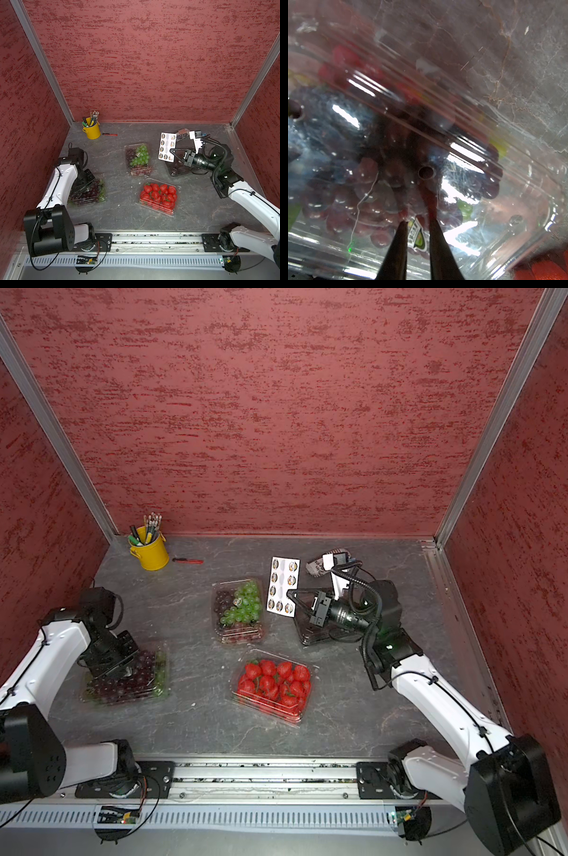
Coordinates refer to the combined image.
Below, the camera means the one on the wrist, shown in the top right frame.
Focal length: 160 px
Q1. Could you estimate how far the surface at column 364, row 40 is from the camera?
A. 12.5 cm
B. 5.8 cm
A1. A

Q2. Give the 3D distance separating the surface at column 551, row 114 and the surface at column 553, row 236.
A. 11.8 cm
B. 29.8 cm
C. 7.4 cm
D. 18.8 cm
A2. D

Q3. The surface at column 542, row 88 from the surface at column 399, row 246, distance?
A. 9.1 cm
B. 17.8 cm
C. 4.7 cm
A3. B

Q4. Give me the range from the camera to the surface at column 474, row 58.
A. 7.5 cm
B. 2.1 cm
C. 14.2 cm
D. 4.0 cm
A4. C

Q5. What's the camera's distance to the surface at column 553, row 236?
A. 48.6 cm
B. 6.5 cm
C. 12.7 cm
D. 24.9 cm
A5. D

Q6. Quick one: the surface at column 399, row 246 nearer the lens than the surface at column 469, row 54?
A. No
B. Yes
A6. B

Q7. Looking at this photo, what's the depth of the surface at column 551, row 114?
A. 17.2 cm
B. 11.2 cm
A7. A

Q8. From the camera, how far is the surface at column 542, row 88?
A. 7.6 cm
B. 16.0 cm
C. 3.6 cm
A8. B

